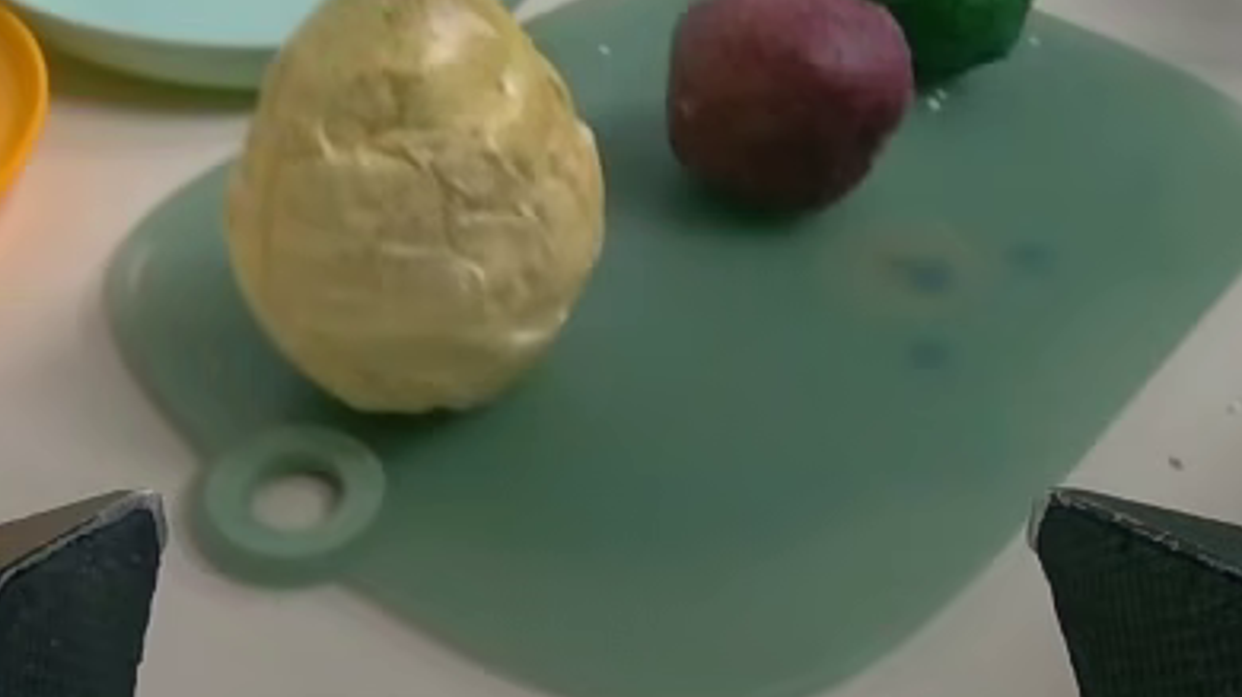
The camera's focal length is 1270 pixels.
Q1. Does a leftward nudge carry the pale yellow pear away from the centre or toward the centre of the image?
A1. Away from the centre.

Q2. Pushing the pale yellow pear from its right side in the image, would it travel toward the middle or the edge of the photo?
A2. The edge.

